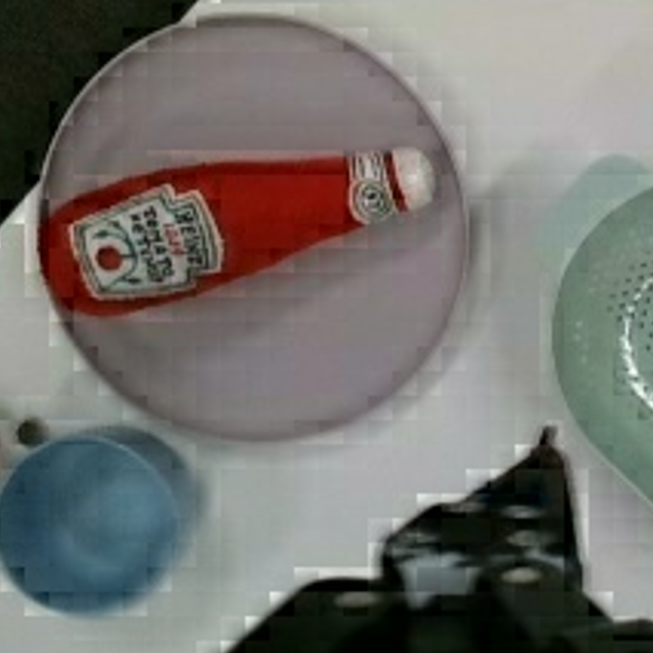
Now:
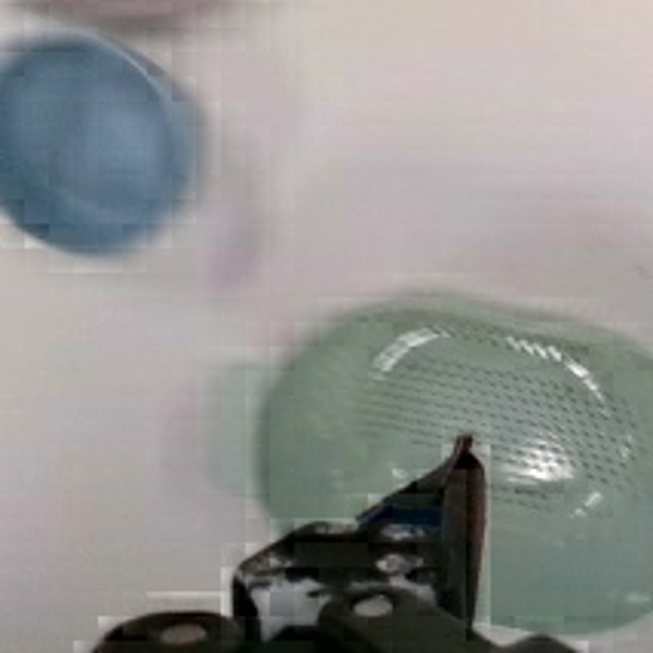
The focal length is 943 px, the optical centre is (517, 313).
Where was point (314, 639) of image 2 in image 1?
on the gripper
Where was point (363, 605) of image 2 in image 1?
on the gripper
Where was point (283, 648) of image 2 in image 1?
on the gripper
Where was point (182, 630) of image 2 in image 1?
on the gripper
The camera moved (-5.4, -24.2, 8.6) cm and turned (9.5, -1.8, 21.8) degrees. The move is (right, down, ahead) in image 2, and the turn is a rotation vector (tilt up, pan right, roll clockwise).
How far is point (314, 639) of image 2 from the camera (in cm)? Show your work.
In image 1: it moves with the camera, so can't triangulate
Depth by eye ≈ 10.5 cm
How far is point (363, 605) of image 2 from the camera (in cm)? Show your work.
In image 1: it moves with the camera, so can't triangulate
Depth by eye ≈ 10.3 cm
